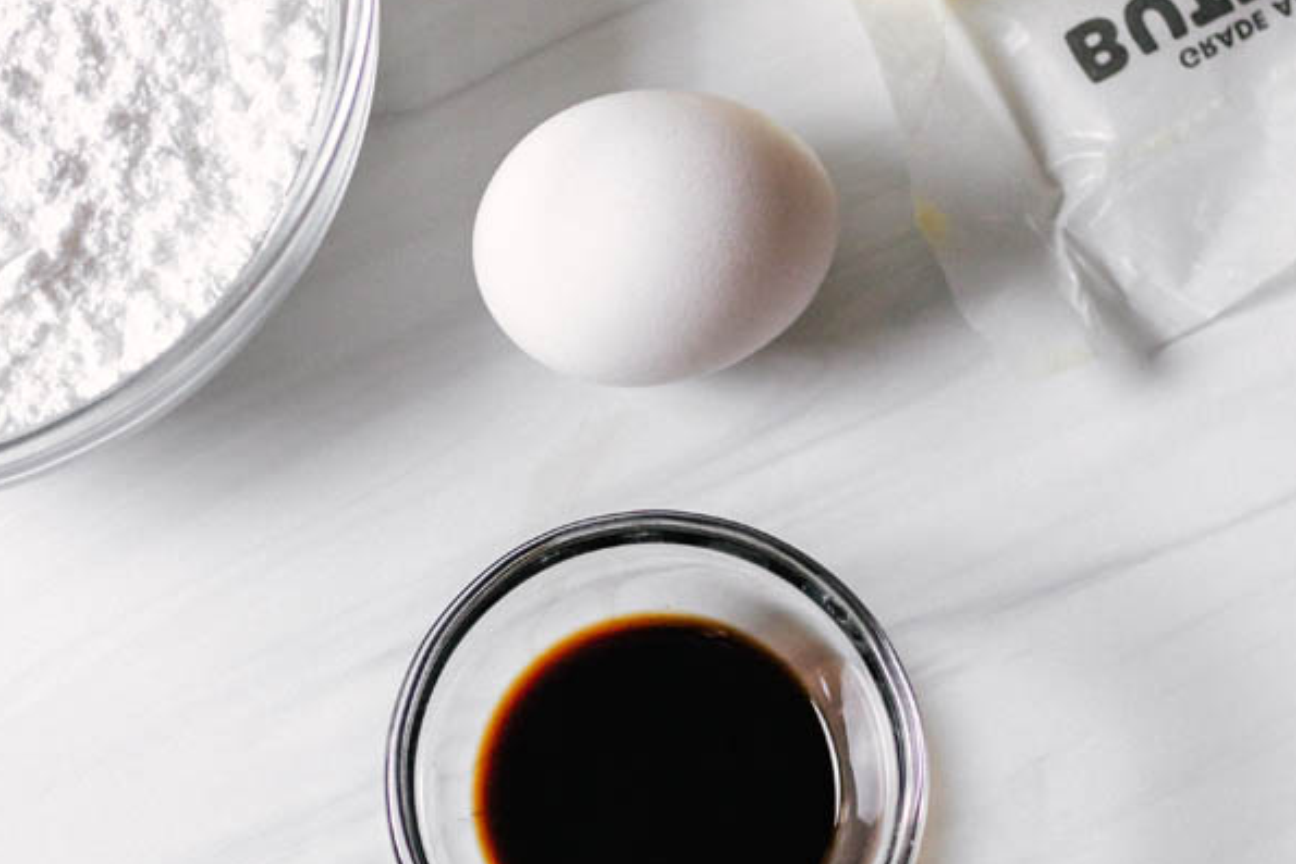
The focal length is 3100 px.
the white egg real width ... 1.7 in
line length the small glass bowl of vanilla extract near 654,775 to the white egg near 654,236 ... 3.3 in
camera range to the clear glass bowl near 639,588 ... 18.8 in
